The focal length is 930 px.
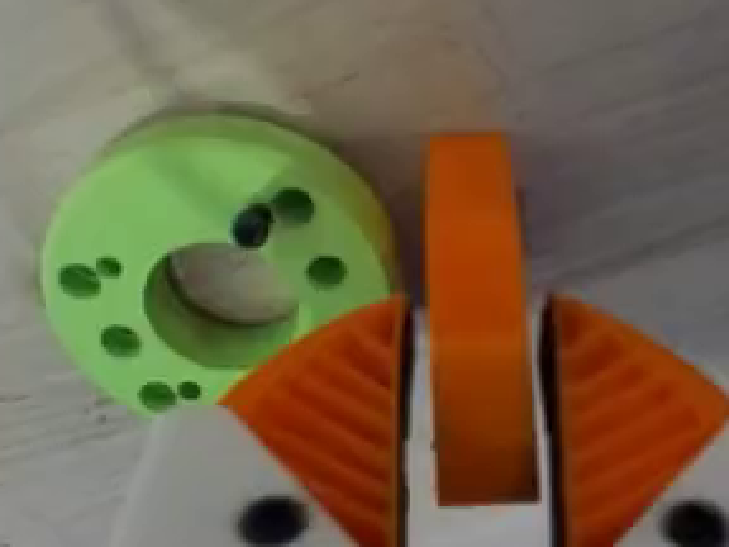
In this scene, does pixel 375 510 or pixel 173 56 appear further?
pixel 173 56

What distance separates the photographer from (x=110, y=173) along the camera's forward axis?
0.220 m

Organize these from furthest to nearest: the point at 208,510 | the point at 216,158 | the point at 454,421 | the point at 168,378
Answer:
1. the point at 168,378
2. the point at 216,158
3. the point at 454,421
4. the point at 208,510

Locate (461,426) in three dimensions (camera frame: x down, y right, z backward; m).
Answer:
(0.032, 0.020, -0.192)

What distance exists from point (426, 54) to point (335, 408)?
4.20 inches

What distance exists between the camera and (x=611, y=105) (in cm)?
22.2

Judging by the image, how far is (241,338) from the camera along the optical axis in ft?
0.838

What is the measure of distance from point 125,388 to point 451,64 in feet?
0.392

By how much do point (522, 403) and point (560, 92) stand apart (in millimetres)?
79

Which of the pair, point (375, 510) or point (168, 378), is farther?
point (168, 378)

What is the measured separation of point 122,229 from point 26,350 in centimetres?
6.9

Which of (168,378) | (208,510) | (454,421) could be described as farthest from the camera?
(168,378)

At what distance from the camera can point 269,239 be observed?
0.224 metres

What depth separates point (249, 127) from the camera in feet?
0.729

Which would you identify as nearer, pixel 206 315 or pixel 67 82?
pixel 67 82

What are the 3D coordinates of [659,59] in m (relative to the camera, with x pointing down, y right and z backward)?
(-0.051, 0.070, -0.215)

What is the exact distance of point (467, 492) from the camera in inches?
7.59

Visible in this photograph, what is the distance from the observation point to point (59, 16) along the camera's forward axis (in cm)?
22.3

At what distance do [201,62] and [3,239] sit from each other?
2.97 inches

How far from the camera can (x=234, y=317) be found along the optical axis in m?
0.258

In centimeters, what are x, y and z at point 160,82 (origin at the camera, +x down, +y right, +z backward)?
(-4.6, -4.8, -22.9)

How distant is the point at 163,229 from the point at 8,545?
149 mm

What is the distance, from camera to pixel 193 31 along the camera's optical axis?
0.222 meters
